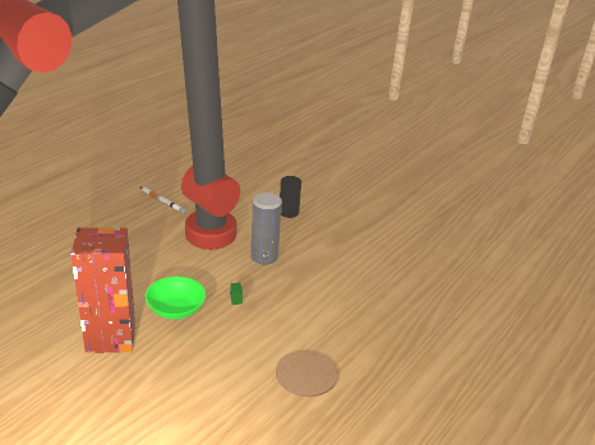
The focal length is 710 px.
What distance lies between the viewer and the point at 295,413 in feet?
3.429

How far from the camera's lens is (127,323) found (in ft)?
3.566

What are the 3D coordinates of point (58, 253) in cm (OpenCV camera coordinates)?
(-45.7, 5.8, 132.5)

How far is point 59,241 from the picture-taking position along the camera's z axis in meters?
1.356

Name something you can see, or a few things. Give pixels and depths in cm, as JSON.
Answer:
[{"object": "box", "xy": [104, 288], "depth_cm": 104.4}, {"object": "can", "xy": [266, 228], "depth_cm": 128.7}, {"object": "coaster", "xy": [305, 374], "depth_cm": 110.8}, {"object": "bowl", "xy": [175, 297], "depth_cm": 123.6}]

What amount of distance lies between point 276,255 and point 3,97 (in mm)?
597

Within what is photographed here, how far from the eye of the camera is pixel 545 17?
2715 mm

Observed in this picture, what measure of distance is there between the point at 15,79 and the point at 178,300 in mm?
485

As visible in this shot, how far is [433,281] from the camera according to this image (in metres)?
1.335

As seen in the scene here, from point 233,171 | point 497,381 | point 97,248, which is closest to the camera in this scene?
point 97,248

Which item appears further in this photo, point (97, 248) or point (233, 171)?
point (233, 171)

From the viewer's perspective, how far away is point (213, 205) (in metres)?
1.309

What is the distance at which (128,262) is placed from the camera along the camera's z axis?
1.076m

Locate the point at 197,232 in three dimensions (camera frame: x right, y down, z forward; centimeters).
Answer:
(-19.3, 2.0, 135.2)

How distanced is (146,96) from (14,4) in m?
1.043

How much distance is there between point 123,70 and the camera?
207.3 cm

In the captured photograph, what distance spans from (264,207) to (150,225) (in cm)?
29.1

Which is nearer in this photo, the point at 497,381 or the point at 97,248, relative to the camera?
the point at 97,248
